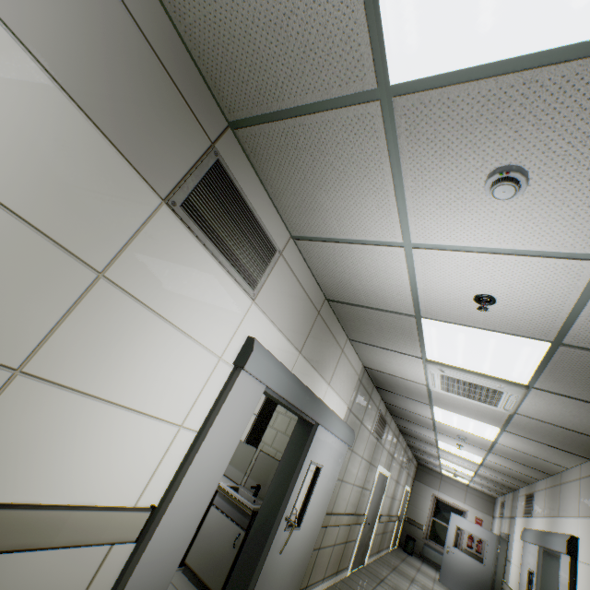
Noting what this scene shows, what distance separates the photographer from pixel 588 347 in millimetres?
2125

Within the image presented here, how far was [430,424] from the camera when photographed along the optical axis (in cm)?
619

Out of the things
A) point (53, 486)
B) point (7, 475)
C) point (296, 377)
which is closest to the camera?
point (7, 475)

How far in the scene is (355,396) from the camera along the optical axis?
15.6 feet

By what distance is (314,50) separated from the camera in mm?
1295

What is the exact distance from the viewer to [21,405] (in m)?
1.23

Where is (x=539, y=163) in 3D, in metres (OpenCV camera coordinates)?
(1.07, -0.57, 1.29)

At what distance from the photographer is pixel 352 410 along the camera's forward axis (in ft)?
15.6

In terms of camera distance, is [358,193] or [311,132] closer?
[311,132]

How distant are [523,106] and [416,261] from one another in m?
1.12

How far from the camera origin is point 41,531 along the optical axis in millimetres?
1319

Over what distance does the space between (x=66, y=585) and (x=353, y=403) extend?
12.7 feet

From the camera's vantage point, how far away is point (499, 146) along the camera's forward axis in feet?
4.25

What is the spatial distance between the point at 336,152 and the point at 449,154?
1.91 feet

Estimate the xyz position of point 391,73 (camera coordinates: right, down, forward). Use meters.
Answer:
(0.41, -0.93, 1.24)

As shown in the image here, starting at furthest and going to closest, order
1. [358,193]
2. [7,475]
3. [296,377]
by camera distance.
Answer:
[296,377]
[358,193]
[7,475]

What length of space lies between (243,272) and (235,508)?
10.3ft

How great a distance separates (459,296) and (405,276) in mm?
429

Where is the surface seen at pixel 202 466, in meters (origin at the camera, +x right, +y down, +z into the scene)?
(-0.64, 1.18, 2.04)

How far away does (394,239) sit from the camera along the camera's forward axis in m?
2.06

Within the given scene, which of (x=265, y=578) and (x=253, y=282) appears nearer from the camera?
(x=253, y=282)

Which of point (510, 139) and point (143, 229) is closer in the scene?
point (510, 139)

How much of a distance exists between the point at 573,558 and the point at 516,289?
14.7 ft
